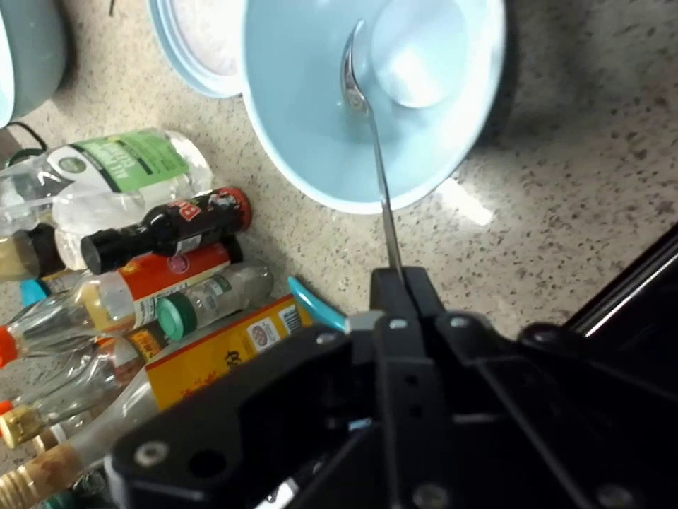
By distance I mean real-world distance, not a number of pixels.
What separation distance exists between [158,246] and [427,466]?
1.350 ft

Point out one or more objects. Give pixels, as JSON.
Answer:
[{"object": "silver spoon", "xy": [381, 165]}, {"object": "light aqua blue bowl", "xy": [292, 120]}]

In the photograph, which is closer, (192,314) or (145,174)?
(192,314)

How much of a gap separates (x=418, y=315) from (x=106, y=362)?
428 millimetres

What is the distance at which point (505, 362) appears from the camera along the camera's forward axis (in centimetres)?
10.7

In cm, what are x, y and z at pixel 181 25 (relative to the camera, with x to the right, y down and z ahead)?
(-15.3, -22.3, 49.5)

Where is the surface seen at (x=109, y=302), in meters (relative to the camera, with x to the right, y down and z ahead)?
(-0.202, 0.042, 0.445)

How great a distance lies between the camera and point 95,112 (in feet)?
2.165

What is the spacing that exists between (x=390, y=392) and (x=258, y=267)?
435 millimetres

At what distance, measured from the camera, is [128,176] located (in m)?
0.478

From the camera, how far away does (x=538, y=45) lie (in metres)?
0.305

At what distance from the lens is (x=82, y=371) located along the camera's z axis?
0.479m

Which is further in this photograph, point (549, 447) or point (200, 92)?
point (200, 92)

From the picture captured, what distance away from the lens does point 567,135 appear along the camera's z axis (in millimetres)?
309

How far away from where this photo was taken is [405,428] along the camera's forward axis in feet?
0.281

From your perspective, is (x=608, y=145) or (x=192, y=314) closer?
(x=608, y=145)

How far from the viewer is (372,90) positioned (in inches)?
13.86

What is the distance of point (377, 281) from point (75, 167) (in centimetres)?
40.1
